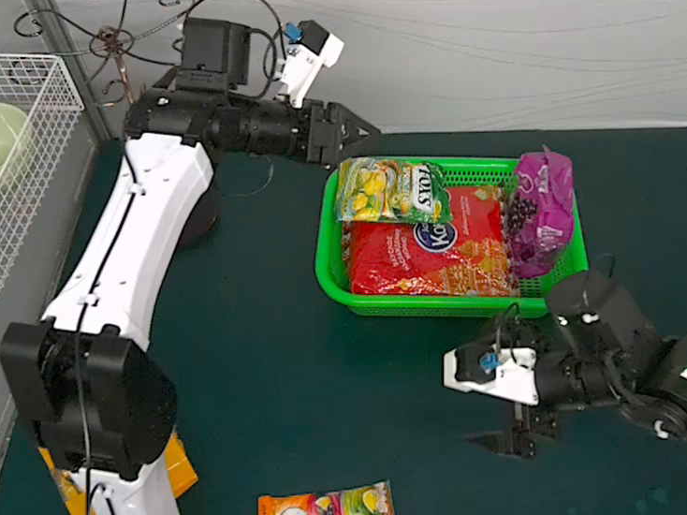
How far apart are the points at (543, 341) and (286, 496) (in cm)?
37.9
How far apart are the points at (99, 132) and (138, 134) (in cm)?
73.8
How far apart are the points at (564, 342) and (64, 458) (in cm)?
41.5
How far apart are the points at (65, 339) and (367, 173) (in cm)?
58.3
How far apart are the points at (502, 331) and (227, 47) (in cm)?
39.1
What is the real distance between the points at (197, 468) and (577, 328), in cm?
53.1
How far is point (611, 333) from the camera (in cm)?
57.6
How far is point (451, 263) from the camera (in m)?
0.964
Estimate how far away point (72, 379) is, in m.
0.514
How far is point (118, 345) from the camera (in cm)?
46.6
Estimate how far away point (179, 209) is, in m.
0.565
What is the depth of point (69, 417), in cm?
49.7
